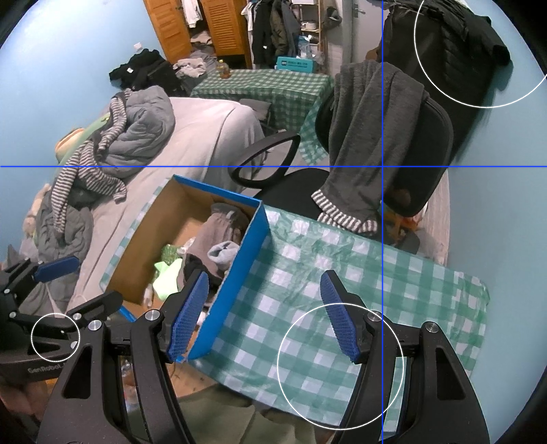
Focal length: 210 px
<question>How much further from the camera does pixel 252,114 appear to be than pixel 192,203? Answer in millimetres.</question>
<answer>698 mm</answer>
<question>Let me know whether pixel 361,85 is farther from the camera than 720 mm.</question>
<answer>no</answer>
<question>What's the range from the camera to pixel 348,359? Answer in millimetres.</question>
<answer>304 mm</answer>
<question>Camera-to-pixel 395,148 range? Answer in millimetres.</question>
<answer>471 mm</answer>
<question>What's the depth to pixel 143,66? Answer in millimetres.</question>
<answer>1283 mm</answer>
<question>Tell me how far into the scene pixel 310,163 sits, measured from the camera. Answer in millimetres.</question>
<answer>1416 mm</answer>
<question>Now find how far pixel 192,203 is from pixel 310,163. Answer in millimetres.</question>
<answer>1104 mm</answer>
